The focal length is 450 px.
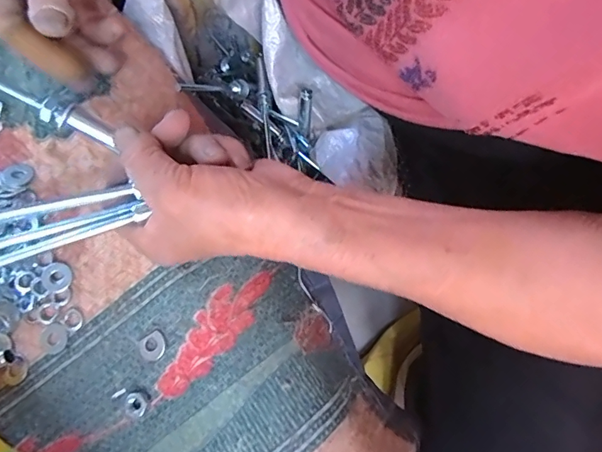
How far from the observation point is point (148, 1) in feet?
1.235

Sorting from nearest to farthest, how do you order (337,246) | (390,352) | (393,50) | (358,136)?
(337,246) → (393,50) → (358,136) → (390,352)

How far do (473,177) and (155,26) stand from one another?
1.048 ft

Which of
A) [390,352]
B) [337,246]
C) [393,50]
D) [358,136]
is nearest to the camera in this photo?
[337,246]

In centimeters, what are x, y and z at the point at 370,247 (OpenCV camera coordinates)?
(3.6, 1.1, 23.3)

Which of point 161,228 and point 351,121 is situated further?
point 351,121

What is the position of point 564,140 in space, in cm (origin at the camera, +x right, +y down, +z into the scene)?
(13.4, -4.4, 23.0)

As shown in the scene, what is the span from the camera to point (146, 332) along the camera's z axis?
279 mm

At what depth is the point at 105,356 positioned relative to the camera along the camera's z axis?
28.1 cm

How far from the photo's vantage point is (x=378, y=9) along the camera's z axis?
0.263 meters

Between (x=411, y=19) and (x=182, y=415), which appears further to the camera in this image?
(x=182, y=415)

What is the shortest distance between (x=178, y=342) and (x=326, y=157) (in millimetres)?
213

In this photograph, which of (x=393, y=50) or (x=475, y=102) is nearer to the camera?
(x=475, y=102)

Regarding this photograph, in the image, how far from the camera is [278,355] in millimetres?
273

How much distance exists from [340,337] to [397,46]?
0.638 feet

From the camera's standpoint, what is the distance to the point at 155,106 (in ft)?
1.072

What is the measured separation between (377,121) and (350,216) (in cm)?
20.9

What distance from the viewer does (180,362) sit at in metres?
0.273

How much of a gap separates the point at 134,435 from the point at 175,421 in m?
0.027

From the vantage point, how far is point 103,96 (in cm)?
31.6

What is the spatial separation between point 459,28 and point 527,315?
146 millimetres

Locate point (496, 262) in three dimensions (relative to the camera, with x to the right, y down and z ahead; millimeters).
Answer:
(100, 18, 232)

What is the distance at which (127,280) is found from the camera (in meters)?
0.286
